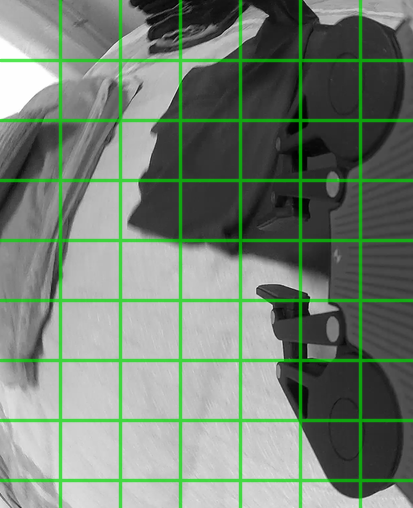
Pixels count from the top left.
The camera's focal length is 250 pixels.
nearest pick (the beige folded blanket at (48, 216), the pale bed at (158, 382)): the pale bed
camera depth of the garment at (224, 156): 0.287 metres
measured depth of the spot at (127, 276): 0.319 metres
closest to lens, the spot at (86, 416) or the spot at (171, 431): the spot at (171, 431)
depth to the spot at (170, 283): 0.281 metres
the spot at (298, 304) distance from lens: 0.089 metres
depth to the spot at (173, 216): 0.288 metres
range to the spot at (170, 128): 0.357 metres
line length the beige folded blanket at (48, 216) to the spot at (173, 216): 0.285 metres
